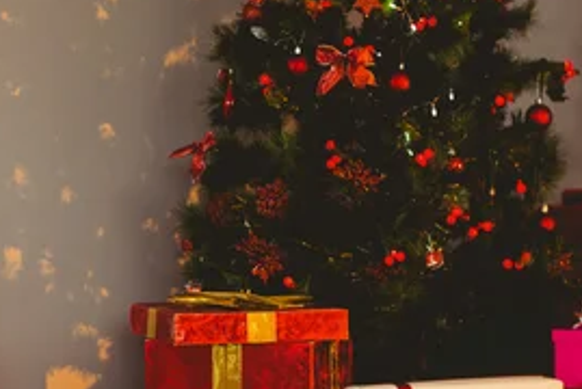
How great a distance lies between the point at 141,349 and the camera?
4395 millimetres

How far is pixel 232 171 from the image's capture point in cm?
396

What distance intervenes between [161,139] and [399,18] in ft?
2.64

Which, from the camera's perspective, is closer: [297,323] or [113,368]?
[297,323]

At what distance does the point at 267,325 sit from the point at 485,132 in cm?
64

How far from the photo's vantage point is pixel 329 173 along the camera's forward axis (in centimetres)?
381

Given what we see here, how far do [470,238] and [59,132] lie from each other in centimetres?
98

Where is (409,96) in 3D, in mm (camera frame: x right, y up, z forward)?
(235, 194, 3817)

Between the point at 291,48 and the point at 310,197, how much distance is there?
30 cm

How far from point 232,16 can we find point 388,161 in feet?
2.81

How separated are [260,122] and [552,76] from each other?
0.60 metres

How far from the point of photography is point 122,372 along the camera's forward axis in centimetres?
435

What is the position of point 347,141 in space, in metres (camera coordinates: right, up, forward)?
(0.11, 0.11, 3.84)

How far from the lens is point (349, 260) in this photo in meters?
3.81

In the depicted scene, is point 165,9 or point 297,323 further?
point 165,9

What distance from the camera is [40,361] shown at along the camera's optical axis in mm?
4206

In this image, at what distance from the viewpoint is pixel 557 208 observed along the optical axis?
15.0ft

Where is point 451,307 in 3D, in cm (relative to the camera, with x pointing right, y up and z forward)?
(33, -23, 395)

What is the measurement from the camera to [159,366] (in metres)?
3.67

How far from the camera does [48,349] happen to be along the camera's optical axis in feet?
13.9
